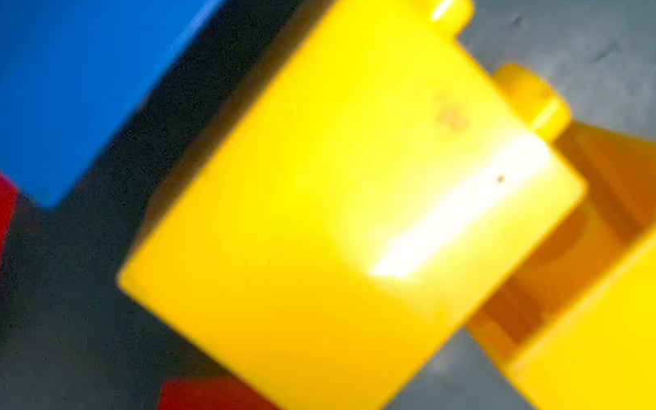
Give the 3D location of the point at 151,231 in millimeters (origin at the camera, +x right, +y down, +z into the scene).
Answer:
(-18, 3, 53)

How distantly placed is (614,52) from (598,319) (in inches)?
1.71

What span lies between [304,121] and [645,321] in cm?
4.6

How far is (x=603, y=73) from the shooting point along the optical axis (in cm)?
9.1

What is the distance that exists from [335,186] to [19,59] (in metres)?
0.032

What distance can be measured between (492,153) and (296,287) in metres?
0.023

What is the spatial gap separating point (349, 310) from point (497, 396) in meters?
0.060

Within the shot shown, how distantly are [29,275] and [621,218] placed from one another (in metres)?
0.083

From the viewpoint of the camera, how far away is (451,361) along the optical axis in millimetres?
103

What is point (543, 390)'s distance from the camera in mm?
68

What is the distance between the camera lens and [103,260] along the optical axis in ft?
0.277

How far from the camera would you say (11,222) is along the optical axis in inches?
3.14

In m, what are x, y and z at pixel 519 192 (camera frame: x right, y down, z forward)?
(0.019, -0.001, 0.058)

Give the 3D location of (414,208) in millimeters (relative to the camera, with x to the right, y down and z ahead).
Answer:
(8, 0, 56)

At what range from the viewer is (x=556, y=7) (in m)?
0.086

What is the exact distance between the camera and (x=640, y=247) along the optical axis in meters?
0.066

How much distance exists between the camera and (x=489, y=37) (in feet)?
0.281

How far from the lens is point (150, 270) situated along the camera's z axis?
2.10 inches
